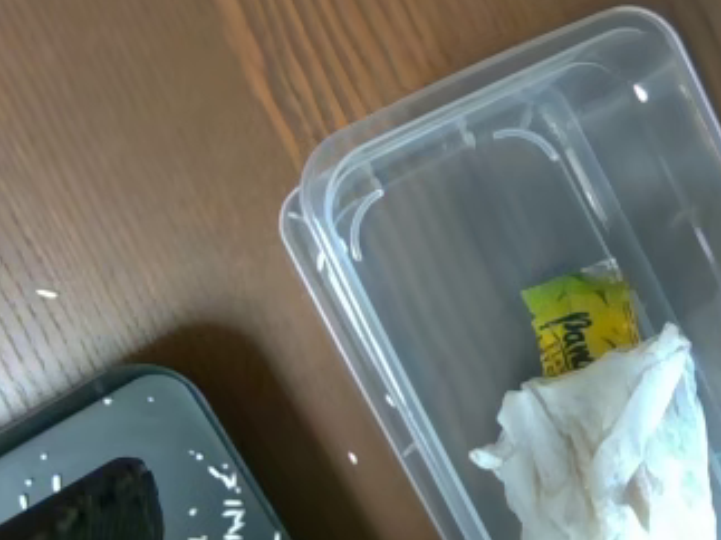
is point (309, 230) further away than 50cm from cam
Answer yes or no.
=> No
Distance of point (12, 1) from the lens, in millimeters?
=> 300mm
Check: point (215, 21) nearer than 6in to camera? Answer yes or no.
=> No
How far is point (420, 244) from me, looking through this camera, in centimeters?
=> 31.9cm
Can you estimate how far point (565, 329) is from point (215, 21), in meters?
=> 0.197m
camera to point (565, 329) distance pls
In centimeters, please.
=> 30.6cm
